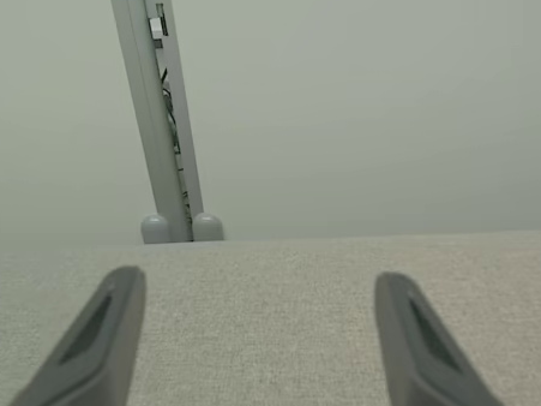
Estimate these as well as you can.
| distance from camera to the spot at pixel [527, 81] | 64 centimetres |
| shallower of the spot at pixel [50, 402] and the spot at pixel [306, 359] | The spot at pixel [50, 402] |
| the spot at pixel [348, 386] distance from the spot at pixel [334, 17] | 45 centimetres |
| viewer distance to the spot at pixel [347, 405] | 27 centimetres |
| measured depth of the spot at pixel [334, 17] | 63 centimetres |
